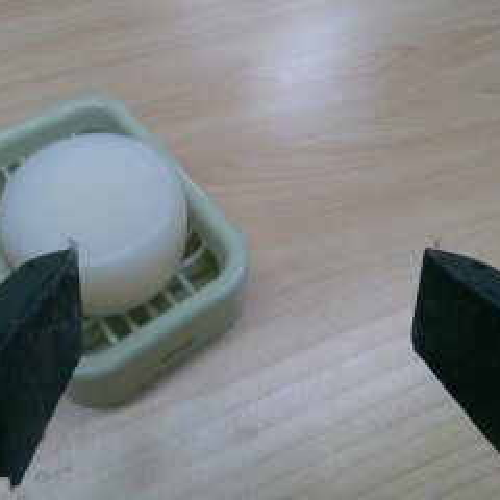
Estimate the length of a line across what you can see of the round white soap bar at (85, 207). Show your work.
Physical span ~ 6.7 cm
Edges: (22, 165), (179, 271)
Span in the image = sqrt((179 - 22)**2 + (271 - 165)**2) = 189 px
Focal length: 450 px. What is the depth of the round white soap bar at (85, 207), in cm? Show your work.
Depth = focal length * physical span / span in the image = 450 * 6.7 / 189 = 16.0 cm
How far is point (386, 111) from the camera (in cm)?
25.6
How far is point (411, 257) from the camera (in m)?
0.205
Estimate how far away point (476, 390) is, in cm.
7.9
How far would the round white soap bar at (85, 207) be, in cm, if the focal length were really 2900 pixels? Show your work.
Depth = focal length * physical span / span in the image = 2900 * 6.7 / 189 = 102.8 cm
